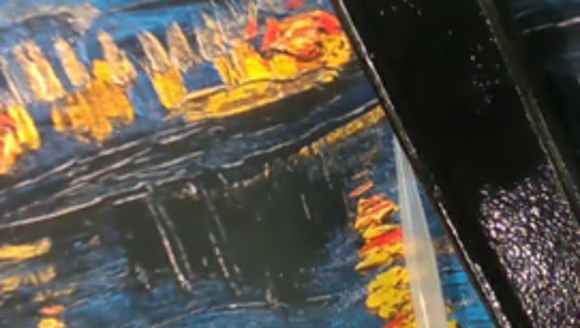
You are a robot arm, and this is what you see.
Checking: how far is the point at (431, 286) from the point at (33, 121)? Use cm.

13.1 centimetres.

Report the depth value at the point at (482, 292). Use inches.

11.8 inches.

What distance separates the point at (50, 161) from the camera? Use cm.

30.1 centimetres.

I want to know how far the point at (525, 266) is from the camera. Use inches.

11.7 inches.

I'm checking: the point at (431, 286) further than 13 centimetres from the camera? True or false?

True.

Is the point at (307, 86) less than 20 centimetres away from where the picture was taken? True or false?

False.

